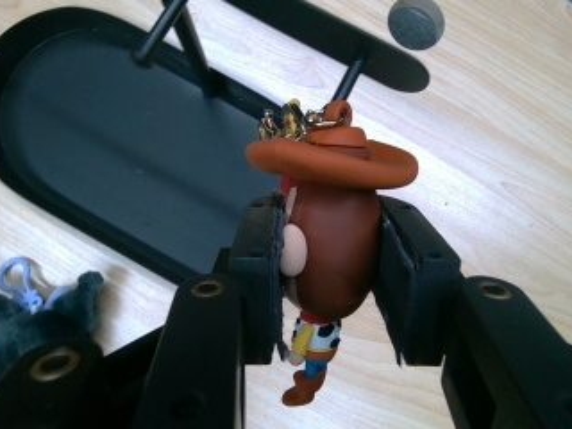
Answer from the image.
Between the point at (x=472, y=134) and the point at (x=58, y=251), how far is it in m? Tell me briefly.
Approximately 0.356 meters.

How far into the scene is the point at (x=528, y=143), counting from the camera in m? Tell me briefly.
0.326 meters from the camera.

Could you work out the distance between the point at (x=478, y=31) and the point at (x=190, y=86) in m? Tell me briefly.
approx 0.250 meters

Find the depth of the point at (x=117, y=133). (Unit: m) Answer in a sentence.
It's roughly 0.318 meters from the lens.

Give me the range from the camera to the point at (x=472, y=134). (Unit: m) Answer in a sentence.
I'd say 0.325 meters.

